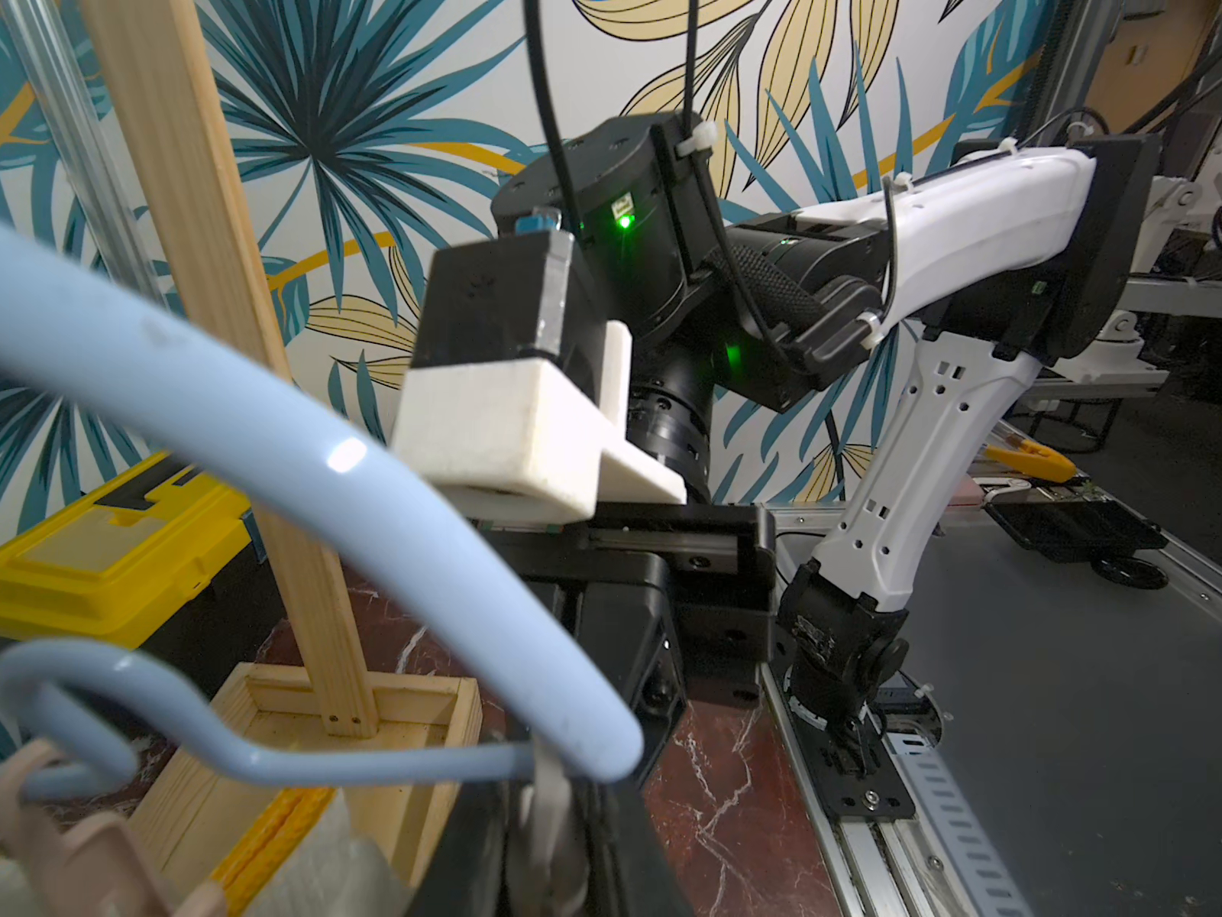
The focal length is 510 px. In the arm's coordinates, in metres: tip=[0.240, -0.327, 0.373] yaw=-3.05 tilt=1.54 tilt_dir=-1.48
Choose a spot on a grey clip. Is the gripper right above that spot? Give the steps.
Grey clip: at (548, 787)
Where the gripper would land: below the image
Error right in the image ≈ 0.001 m
Error up in the image ≈ -0.021 m, ignoring height (the point only appears above the landing spot because of the viewpoint)
Image right, in the arm's axes = (cos(yaw), sin(yaw)) = (cos(-3.05), sin(-3.05)) = (-0.996, -0.091)
Image up, in the arm's axes = (-sin(yaw), cos(yaw)) = (0.091, -0.996)
Move = error right × image right + error up × image up = 0.001 × (-0.996, -0.091) + (-0.021) × (0.091, -0.996) = (-0.003, 0.021) m
Goal = tip + move = (0.240, -0.327) + (-0.003, 0.021) = (0.237, -0.306) m
Distance to move = √((-0.003)² + 0.021²) = 0.021 m
Lined up (within 0.02 m)? 0.021 ≥ 0.02, so no
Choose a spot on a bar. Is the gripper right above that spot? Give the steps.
Bar: at (210, 396)
Where the gripper would land: below the image
Error right in the image ≈ -0.023 m
Error up in the image ≈ -0.023 m, ignoring height (the point only appears above the landing spot because of the viewpoint)
Image right, in the arm's axes = (cos(yaw), sin(yaw)) = (cos(-3.05), sin(-3.05)) = (-0.996, -0.091)
Image up, in the arm's axes = (-sin(yaw), cos(yaw)) = (0.091, -0.996)
Move = error right × image right + error up × image up = -0.023 × (-0.996, -0.091) + (-0.023) × (0.091, -0.996) = (0.021, 0.025) m
Goal = tip + move = (0.240, -0.327) + (0.021, 0.025) = (0.261, -0.302) m
Distance to move = √(0.021² + 0.025²) = 0.033 m
Lined up (within 0.02 m)? 0.033 ≥ 0.02, so no
